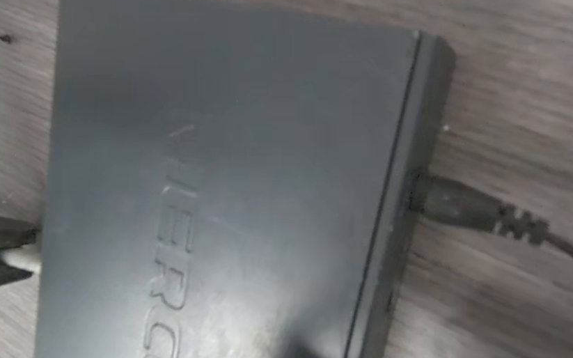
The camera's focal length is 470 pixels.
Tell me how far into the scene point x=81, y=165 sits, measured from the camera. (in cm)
~13.1 centimetres
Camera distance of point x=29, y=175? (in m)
~0.182 metres
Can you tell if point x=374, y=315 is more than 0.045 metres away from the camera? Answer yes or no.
yes
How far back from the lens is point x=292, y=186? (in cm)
~10.0 centimetres
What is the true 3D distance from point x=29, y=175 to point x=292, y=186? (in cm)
~13.0 centimetres
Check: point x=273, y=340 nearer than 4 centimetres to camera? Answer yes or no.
no
